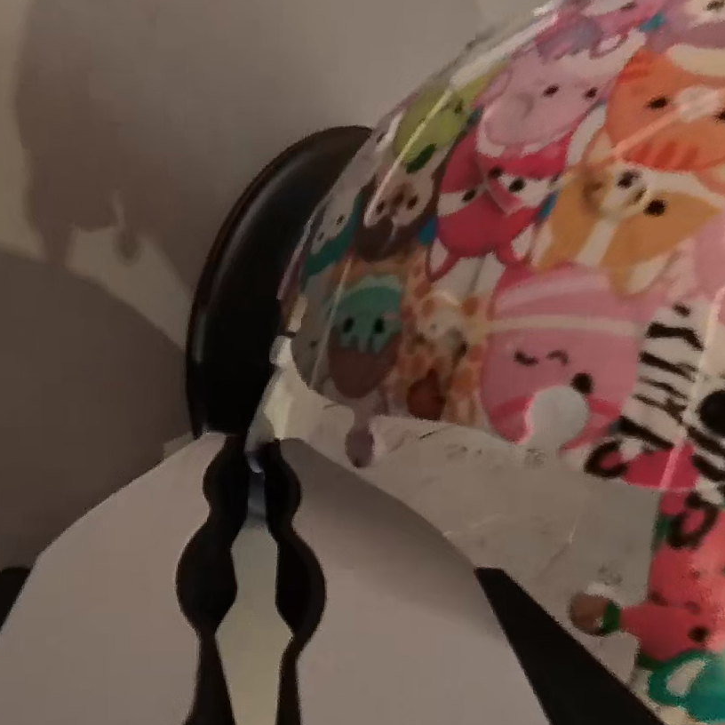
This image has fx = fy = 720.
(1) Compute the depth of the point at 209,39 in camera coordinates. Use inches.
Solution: 5.2 in.
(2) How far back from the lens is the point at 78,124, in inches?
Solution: 4.6 in.
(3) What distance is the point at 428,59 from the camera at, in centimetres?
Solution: 18.0 cm.
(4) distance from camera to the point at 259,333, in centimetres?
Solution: 14.8 cm.
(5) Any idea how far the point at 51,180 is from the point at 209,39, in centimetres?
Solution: 3.9 cm.
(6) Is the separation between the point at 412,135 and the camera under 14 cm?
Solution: Yes.
